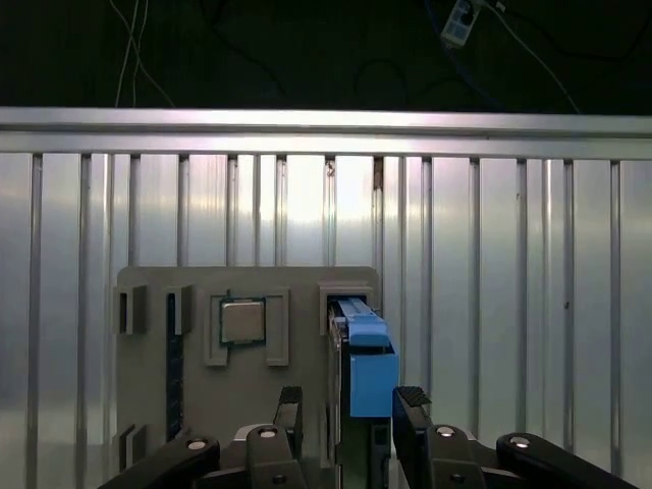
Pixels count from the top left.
Along the viewing direction, how far away is the surface at (265, 18)?
[A] 1158 mm
[B] 1645 mm
A
From where this photo was taken, how far away is the surface at (417, 403)?
[A] 323 mm
[B] 139 mm
[C] 212 mm
B
please estimate depth for the surface at (316, 451)
[A] 539 mm
[B] 318 mm
B
Range to the surface at (60, 119)?
[A] 1317 mm
[B] 657 mm
[C] 2642 mm
[D] 327 mm
D
what depth is the surface at (334, 17) at
[A] 536 mm
[B] 1159 mm
B
If I drew a straight line from the surface at (60, 119) to the surface at (334, 17), how long would it be?
[A] 1678 mm
[B] 2722 mm
[C] 1034 mm
[D] 4416 mm
C
